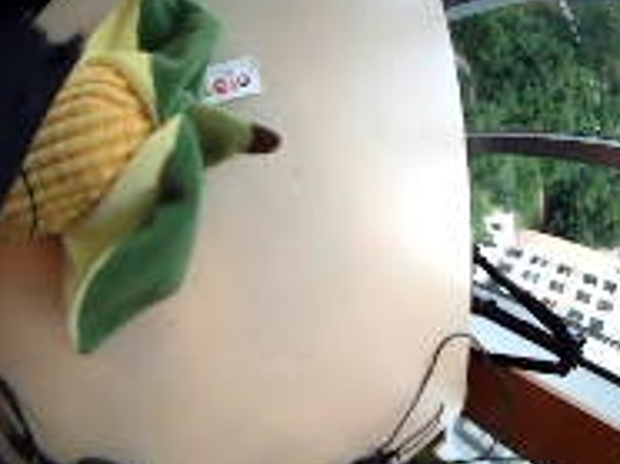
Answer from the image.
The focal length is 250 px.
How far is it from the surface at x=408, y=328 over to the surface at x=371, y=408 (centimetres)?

10.8 centimetres

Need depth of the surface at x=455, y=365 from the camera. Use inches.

11.8 inches

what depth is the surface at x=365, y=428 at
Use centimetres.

24.2 centimetres

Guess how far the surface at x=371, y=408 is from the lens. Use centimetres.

23.8 centimetres

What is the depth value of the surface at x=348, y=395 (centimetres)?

21.8 centimetres

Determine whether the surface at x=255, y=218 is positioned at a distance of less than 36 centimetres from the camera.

Yep

